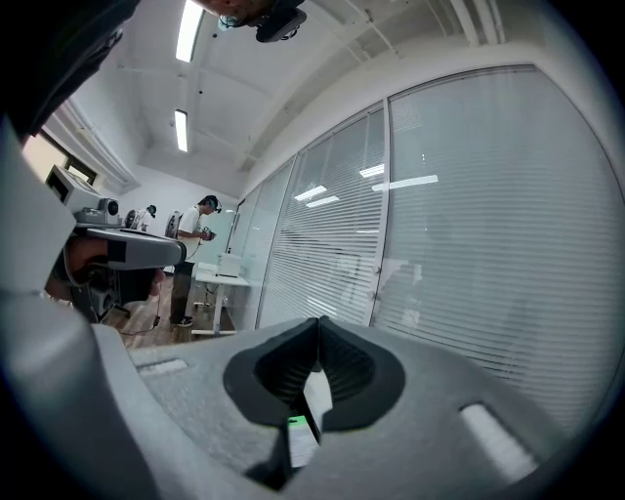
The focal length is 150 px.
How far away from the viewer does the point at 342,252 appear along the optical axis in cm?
75.3

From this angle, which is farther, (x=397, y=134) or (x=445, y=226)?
(x=397, y=134)

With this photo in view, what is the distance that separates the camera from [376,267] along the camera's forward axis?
58.5 centimetres

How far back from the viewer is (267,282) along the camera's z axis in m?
1.295

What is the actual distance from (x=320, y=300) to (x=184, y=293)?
5.431ft

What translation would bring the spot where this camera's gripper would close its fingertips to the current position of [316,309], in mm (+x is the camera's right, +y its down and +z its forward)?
(13, 305, 677)

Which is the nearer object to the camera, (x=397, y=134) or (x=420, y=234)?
(x=420, y=234)

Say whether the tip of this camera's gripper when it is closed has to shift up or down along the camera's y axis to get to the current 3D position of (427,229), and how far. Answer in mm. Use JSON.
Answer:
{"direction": "up", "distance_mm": 111}

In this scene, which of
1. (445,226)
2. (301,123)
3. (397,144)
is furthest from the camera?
(301,123)

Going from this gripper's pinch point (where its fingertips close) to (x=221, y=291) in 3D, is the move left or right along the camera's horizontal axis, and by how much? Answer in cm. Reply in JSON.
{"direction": "left", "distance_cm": 103.9}

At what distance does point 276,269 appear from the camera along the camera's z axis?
3.999ft

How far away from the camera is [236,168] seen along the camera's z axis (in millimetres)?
3266

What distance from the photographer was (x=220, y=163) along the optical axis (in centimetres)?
300.1

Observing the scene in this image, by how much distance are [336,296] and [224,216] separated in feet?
11.808

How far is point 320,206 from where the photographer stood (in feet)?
3.192

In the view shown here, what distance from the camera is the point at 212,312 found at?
188.9 cm

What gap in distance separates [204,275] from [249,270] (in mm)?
524

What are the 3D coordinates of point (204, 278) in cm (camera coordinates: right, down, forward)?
(-116.7, 35.7, 131.9)

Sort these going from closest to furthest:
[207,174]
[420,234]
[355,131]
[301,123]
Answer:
[420,234] → [355,131] → [301,123] → [207,174]

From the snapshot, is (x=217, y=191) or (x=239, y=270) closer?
(x=239, y=270)

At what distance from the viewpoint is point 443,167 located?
434mm

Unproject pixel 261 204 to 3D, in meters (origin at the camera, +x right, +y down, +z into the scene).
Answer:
(-0.773, -0.572, 1.988)

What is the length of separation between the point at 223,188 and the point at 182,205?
3.428 ft

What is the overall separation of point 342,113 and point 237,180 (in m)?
3.257

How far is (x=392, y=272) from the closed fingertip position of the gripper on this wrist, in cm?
53.0

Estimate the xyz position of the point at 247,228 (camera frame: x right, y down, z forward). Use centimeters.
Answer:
(-110.3, -27.3, 225.7)

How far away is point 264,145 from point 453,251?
3.262 metres
